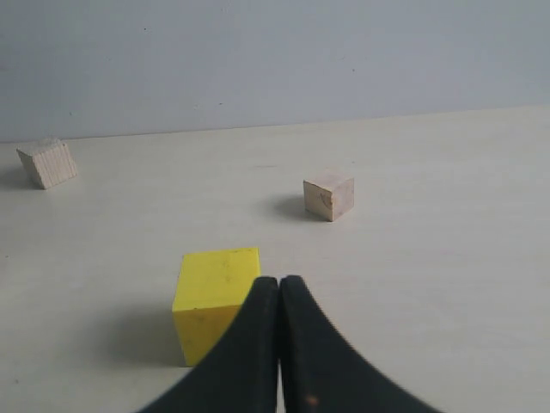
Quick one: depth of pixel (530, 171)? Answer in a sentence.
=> It's roughly 507 mm from the lens.
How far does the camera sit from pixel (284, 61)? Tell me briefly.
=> About 638 mm from the camera.
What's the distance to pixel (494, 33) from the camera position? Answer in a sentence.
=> I'd estimate 604 mm.
